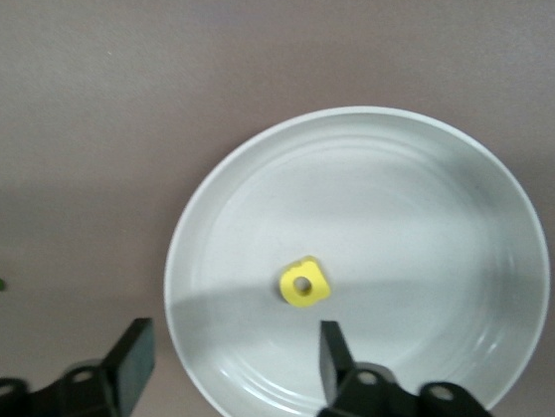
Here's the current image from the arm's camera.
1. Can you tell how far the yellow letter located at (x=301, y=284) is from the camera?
221 mm
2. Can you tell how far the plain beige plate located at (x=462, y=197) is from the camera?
206 mm
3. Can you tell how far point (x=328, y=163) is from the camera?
207 mm
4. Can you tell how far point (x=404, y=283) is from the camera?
223 mm
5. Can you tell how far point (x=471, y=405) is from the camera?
102 mm
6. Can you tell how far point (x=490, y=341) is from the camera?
219 mm
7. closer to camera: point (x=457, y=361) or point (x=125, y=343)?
Point (x=125, y=343)
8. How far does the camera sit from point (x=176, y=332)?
208 mm
